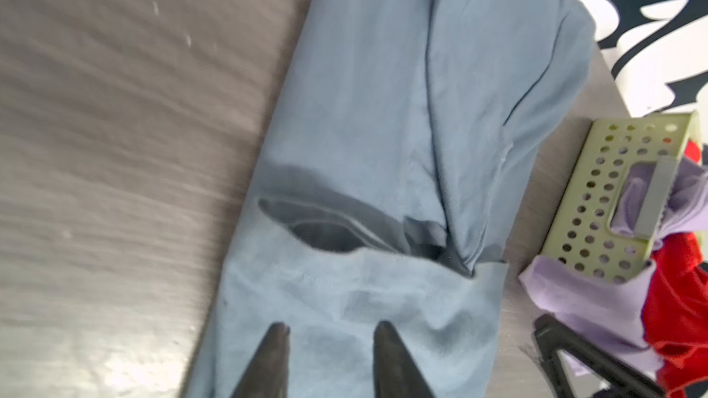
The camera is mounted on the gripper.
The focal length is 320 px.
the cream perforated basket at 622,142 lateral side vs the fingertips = Right.
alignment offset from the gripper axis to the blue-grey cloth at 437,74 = 7.8 cm right; 4.3 cm up.
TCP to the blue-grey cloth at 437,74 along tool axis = 15.4 cm.
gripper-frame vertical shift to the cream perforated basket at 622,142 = 5.2 cm down.
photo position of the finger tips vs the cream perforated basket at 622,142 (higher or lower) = Lower.
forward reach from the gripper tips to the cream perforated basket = 26.2 cm.
